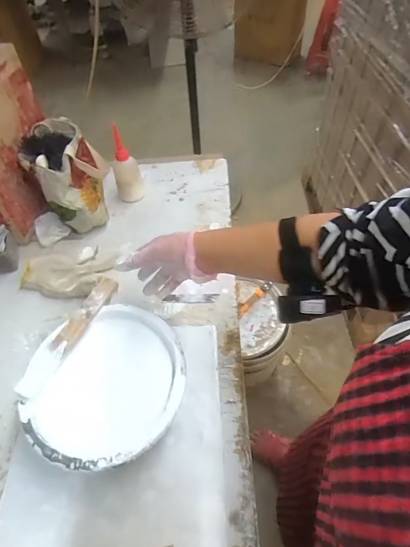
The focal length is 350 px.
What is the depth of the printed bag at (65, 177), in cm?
76.6
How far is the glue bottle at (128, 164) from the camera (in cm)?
77.9
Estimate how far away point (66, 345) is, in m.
0.51
